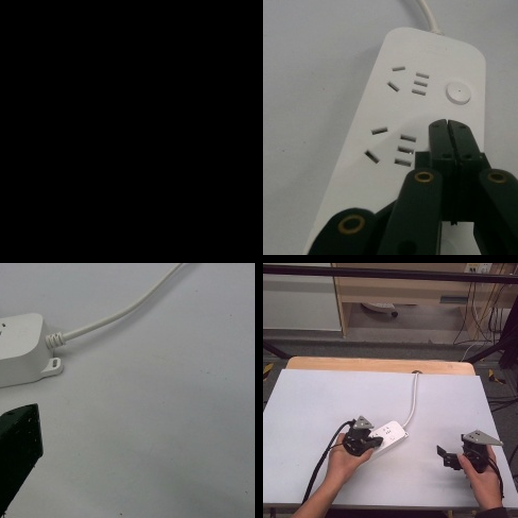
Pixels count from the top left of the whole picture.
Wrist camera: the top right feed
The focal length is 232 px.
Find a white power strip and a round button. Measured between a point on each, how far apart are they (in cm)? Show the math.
White power strip: pixel (421, 107), depth: about 12.3 cm
Round button: pixel (459, 91), depth: about 13.0 cm
Difference across the image: about 2.3 cm
Depth difference = 13.0 - 12.3 = 0.7 cm
Distance = sqrt(difference across the image^2 + depth difference^2) = sqrt(2.3^2 + 0.7^2) = 2.4 cm
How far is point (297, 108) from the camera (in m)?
0.142
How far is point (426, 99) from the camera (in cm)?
12.6
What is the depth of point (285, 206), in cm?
11.5
